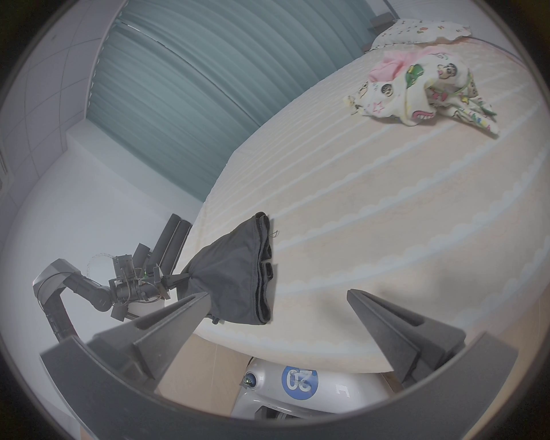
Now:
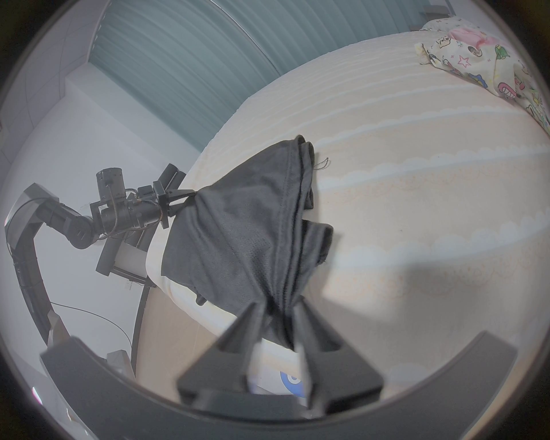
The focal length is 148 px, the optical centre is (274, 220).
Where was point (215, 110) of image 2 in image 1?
[208, 162]
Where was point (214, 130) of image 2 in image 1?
[209, 179]
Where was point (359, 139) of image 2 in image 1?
[292, 214]
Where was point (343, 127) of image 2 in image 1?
[286, 203]
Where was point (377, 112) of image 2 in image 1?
[306, 187]
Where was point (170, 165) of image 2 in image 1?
[173, 215]
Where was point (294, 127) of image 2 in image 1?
[262, 200]
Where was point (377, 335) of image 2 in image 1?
[289, 324]
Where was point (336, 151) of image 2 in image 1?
[280, 224]
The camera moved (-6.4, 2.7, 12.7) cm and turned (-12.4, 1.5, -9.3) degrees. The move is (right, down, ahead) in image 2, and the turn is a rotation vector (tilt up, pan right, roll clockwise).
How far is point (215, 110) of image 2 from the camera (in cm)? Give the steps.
Match in image 1: (208, 162)
Lens distortion: too large to triangulate
Depth by eye ~ 147.3 cm
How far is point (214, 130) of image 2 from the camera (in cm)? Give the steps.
Match in image 1: (209, 179)
Lens distortion: too large to triangulate
Depth by eye ~ 173.3 cm
